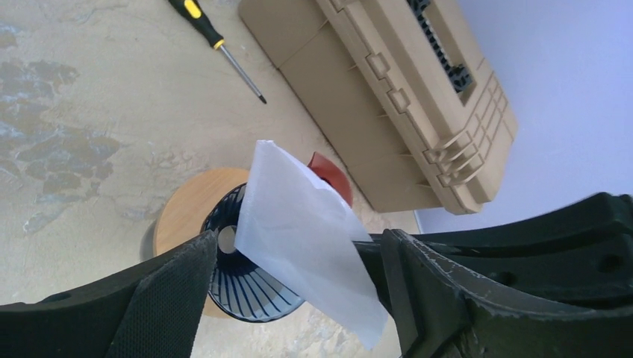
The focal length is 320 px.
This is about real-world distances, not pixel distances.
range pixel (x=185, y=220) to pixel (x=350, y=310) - 0.139 m.
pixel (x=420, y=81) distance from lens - 0.380 m.
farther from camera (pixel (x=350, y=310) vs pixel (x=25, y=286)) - Pixel (x=25, y=286).
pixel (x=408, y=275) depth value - 0.105 m.
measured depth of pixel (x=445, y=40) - 0.442 m.
